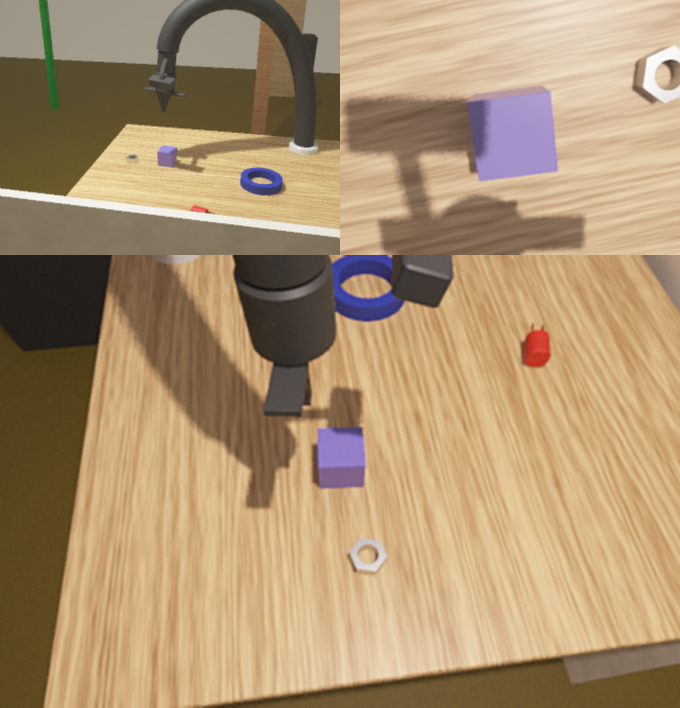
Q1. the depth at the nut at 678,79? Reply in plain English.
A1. I'd estimate 24.2 cm.

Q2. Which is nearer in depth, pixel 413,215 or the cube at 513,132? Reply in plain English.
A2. I'd say the cube at 513,132.

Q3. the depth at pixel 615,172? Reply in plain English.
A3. 26.4 cm.

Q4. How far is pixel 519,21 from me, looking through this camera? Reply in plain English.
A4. About 24.4 cm from the camera.

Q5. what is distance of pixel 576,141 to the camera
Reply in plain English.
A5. About 25.9 cm from the camera.

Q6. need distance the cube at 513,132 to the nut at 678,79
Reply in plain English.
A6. My estimate is 12.3 cm.

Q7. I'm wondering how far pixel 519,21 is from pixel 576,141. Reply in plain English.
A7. The distance is about 9.2 cm.

